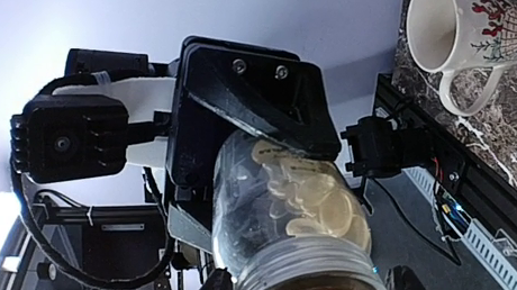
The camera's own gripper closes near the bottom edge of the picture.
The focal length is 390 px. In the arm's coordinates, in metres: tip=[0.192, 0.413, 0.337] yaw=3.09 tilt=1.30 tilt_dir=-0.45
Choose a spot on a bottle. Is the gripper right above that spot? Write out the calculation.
Bottle: at (291, 233)
Going straight down, the gripper lands: right of the image
Offset right in the image ≈ -0.004 m
Offset up in the image ≈ 0.015 m
Image right, in the arm's axes = (cos(yaw), sin(yaw)) = (cos(3.09), sin(3.09)) = (-0.999, 0.052)
Image up, in the arm's axes = (-sin(yaw), cos(yaw)) = (-0.052, -0.999)
Move = offset right · image right + offset up · image up = -0.004 · (-0.999, 0.052) + 0.015 · (-0.052, -0.999) = (0.003, -0.015) m
New position = tip + move = (0.192, 0.413) + (0.003, -0.015) = (0.195, 0.398) m
Length of the move = √(0.003² + (-0.015)²) = 0.015 m
Lined up (within 0.02 m)? 0.015 < 0.02, so yes
